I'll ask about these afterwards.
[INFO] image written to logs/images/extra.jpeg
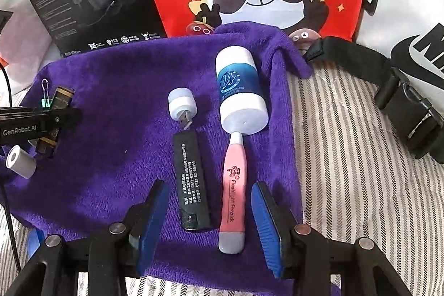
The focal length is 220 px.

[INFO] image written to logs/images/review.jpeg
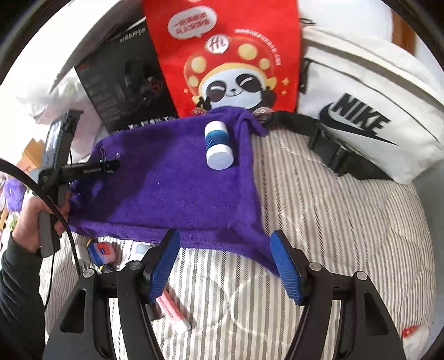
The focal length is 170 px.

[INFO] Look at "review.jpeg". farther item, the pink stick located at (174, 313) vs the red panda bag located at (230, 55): The red panda bag
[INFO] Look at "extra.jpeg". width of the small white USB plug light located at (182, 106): 0.023 m
